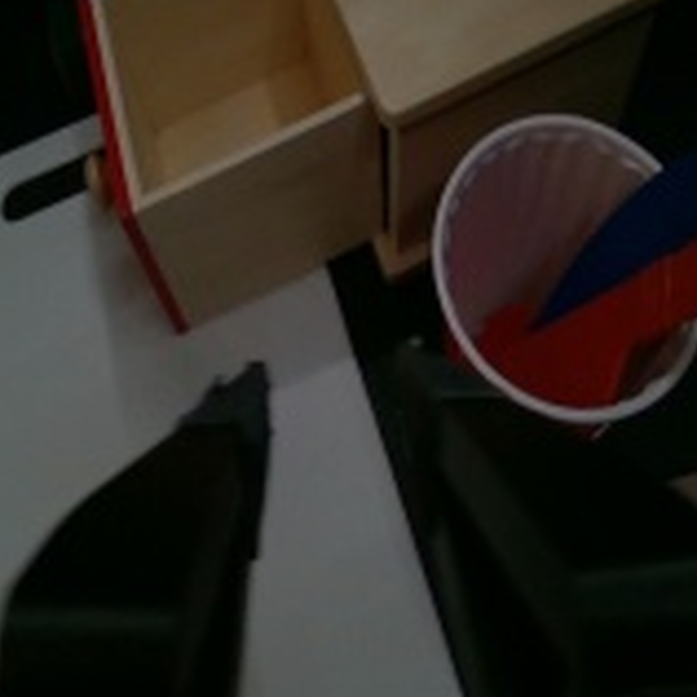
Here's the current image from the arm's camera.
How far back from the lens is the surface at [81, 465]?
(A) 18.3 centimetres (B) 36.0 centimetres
B
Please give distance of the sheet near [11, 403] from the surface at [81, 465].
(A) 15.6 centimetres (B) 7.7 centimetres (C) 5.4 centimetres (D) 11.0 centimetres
C
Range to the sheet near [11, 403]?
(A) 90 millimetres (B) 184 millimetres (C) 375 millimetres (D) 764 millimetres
C
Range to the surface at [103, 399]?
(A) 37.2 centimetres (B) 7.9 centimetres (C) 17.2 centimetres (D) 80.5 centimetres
A
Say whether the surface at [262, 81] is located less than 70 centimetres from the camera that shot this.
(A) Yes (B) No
A
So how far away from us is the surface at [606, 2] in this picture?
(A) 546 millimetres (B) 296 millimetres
B
